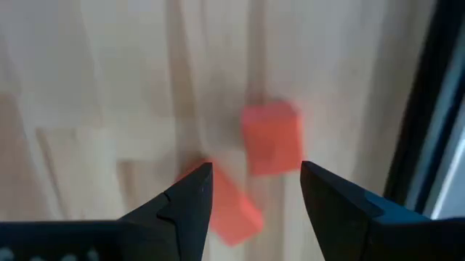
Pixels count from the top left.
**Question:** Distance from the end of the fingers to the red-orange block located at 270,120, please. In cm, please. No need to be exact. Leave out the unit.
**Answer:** 3

